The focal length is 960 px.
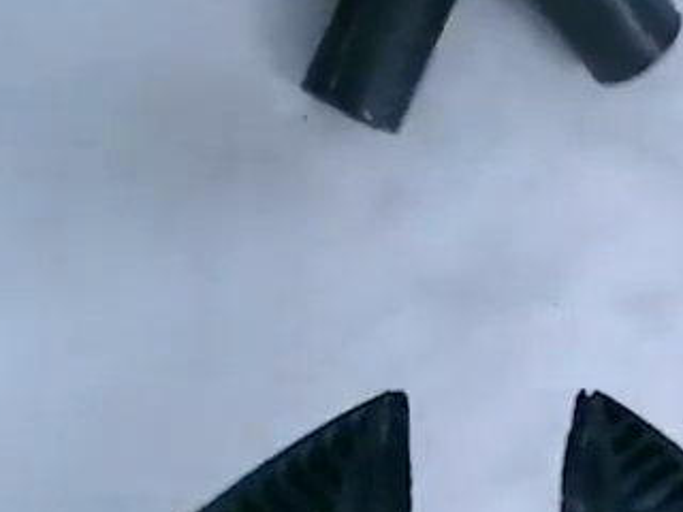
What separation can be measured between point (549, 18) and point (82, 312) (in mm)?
99

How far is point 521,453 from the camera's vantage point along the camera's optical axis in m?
0.19

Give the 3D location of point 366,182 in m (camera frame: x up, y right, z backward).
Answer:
(0.014, 0.005, -0.180)

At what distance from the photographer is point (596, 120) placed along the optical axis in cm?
17.9

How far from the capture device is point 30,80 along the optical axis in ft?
0.58

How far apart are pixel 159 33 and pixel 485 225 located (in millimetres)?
68

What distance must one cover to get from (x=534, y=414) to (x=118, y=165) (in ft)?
0.30

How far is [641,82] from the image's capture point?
0.18m

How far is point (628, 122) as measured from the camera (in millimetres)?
179

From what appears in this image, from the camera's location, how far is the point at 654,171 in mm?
180

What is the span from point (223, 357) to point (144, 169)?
37mm

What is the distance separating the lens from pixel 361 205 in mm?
180

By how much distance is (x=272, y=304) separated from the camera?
0.18m

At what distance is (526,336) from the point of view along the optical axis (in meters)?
0.18

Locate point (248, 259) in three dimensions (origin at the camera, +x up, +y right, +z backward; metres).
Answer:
(-0.001, -0.017, -0.181)

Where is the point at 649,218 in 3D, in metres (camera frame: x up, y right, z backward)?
(0.007, 0.060, -0.181)

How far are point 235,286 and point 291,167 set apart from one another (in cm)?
2.4

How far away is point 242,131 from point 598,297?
74 millimetres
